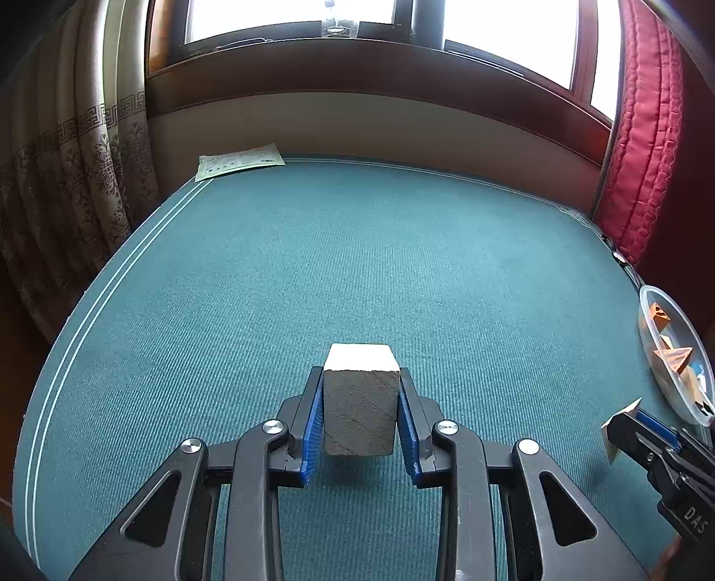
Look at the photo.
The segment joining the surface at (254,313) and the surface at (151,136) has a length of 591 mm.
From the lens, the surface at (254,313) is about 183 mm away.
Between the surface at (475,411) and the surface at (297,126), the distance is 517 mm.
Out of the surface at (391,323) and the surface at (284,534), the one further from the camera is the surface at (391,323).
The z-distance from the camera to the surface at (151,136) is 403 mm.
